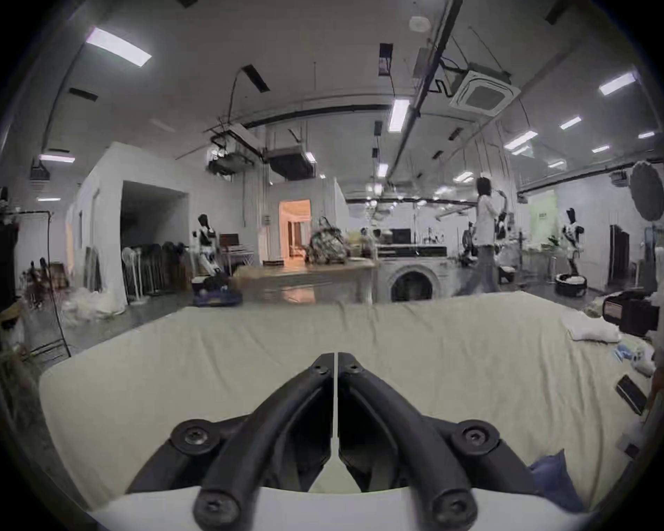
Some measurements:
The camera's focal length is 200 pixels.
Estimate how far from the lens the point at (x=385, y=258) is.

148cm

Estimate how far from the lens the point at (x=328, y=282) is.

120cm

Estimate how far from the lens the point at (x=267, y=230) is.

663cm

